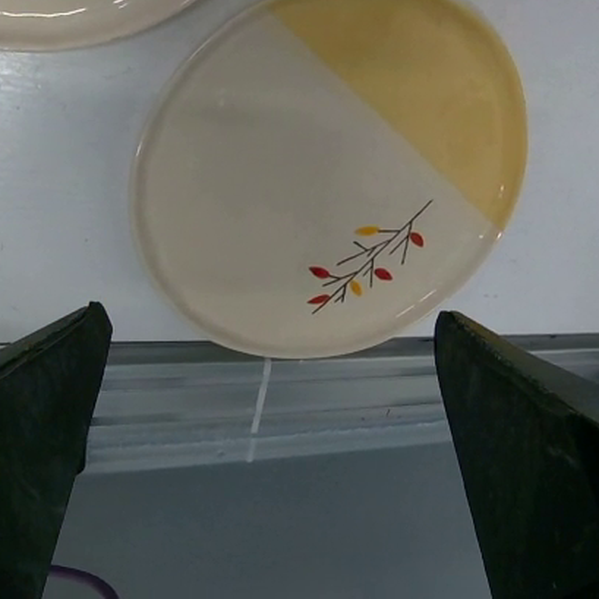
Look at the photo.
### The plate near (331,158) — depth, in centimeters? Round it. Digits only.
29

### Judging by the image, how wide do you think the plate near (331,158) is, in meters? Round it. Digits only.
0.21

